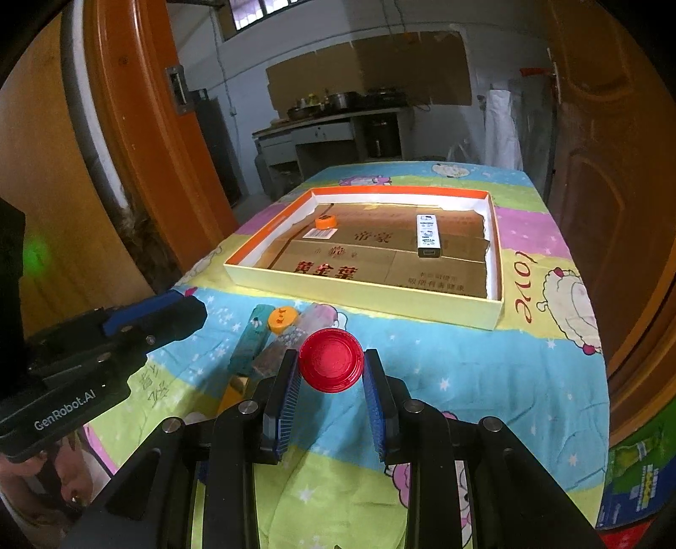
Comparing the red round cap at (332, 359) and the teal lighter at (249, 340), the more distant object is the teal lighter.
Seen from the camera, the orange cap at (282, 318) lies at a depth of 9.4 inches.
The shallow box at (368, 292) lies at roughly 8.6 inches from the camera.
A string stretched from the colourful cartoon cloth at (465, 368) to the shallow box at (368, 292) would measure 4.0 inches.
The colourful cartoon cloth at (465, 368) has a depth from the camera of 6.7 inches.
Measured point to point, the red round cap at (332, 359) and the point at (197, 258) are 15.1 inches apart.
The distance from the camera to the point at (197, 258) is 16.0 inches.
